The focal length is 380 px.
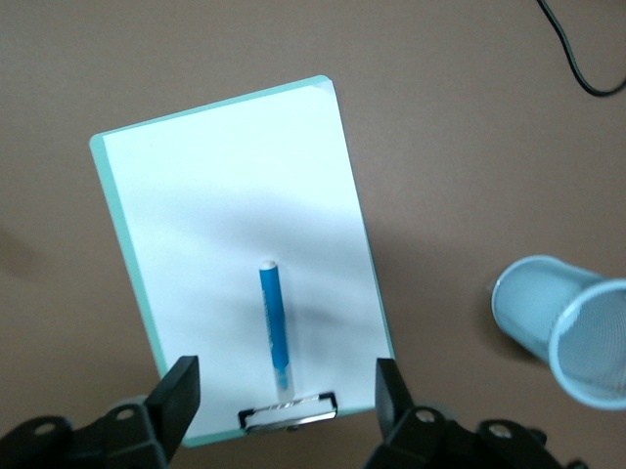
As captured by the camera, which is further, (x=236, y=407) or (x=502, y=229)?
(x=236, y=407)

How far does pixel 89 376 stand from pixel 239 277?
0.181m

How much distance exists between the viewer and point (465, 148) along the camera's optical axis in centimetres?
33.0

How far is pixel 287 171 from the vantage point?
33.6 centimetres

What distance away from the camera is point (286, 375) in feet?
1.171

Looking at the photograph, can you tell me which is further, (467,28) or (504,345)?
(504,345)

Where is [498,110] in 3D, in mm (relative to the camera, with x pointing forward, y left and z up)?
(326, -159, 109)

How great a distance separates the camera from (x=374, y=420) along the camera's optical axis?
36.4 centimetres

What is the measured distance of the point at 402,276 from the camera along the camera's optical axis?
34.6 cm

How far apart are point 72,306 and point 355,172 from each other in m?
0.295

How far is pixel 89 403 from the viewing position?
14.54 inches

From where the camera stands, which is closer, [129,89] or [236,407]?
[129,89]

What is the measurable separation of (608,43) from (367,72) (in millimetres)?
203

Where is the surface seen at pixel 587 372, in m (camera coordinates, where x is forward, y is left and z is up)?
(0.287, -0.209, -0.105)

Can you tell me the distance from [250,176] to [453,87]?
0.192 m

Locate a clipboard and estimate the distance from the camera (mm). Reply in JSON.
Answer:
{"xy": [196, 214], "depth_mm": 343}

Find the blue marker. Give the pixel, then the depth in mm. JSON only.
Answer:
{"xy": [274, 331], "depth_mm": 342}

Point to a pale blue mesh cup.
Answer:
[567, 328]

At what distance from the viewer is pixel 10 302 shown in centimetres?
35.9

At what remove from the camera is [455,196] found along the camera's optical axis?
1.102ft
